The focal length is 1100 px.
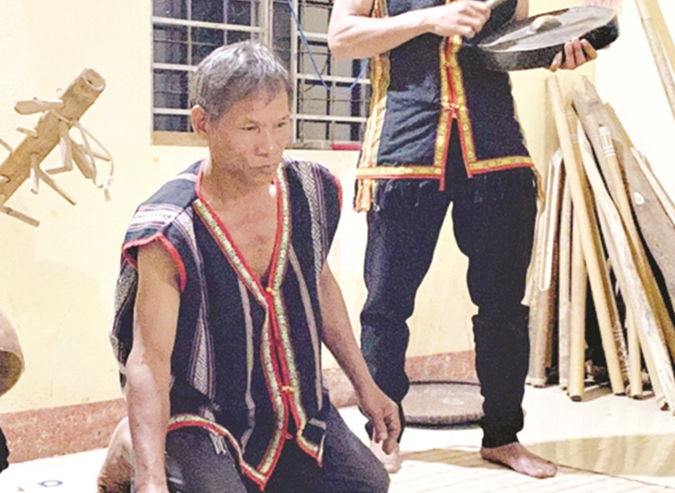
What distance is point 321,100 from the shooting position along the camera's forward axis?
454cm

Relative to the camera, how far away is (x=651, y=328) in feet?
15.1

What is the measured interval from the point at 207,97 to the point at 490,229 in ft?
3.63

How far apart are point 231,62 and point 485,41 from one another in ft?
3.45

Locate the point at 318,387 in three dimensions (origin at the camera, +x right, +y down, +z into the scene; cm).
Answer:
(-5, 35, 275)

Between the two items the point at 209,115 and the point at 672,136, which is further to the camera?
the point at 672,136

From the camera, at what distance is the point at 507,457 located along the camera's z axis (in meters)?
3.34

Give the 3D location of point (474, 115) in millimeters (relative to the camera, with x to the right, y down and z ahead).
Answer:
(393, -376, 3213)

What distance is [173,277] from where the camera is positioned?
2.49 meters

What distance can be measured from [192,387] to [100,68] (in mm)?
1332

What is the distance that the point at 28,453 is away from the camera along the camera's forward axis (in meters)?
3.36

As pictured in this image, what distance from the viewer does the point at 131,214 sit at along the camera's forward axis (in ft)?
11.8

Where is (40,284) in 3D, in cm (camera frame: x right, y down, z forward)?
(-92, 12, 337)

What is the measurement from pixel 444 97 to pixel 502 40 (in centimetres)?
22

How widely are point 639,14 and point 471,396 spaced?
203 cm

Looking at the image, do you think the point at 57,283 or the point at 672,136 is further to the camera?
the point at 672,136

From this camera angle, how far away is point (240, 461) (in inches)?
103

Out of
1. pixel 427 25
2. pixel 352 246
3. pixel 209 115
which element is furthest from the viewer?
pixel 352 246

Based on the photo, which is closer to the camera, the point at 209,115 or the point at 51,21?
the point at 209,115

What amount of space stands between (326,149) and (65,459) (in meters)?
1.62

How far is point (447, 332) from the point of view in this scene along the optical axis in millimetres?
4839

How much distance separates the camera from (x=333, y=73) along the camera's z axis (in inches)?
179

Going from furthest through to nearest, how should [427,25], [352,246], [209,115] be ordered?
1. [352,246]
2. [427,25]
3. [209,115]
